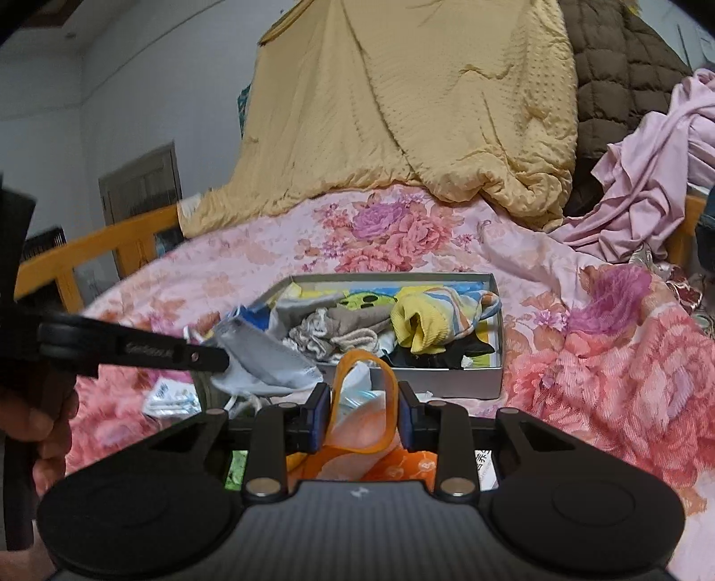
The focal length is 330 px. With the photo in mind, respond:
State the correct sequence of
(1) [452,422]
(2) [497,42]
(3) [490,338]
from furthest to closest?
(2) [497,42] → (3) [490,338] → (1) [452,422]

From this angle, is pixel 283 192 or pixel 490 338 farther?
pixel 283 192

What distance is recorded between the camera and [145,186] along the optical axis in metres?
1.59

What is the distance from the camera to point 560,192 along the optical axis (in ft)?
1.90

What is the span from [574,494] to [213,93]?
5.864ft

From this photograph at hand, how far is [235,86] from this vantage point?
3.933 feet

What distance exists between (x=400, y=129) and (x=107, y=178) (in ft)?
6.86

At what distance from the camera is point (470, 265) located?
1.828ft

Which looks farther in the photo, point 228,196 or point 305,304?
point 228,196

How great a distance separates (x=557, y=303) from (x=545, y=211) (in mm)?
310

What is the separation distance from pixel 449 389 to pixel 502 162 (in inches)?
23.48

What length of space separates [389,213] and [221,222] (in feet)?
1.49

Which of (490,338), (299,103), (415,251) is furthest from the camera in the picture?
(299,103)

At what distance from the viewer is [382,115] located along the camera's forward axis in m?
0.87

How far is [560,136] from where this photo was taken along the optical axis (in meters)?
0.55

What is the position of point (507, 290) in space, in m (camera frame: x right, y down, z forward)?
(0.215, -0.030, 0.455)

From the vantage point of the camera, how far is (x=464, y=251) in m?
0.60

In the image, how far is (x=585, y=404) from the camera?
21.5 centimetres

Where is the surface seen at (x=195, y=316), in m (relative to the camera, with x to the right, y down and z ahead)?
(-0.258, 0.009, 0.471)

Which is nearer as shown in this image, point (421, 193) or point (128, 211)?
point (421, 193)

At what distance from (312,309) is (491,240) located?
15.01 inches

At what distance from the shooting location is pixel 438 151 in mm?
744

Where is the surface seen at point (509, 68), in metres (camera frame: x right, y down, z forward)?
(0.424, -0.694, 0.690)
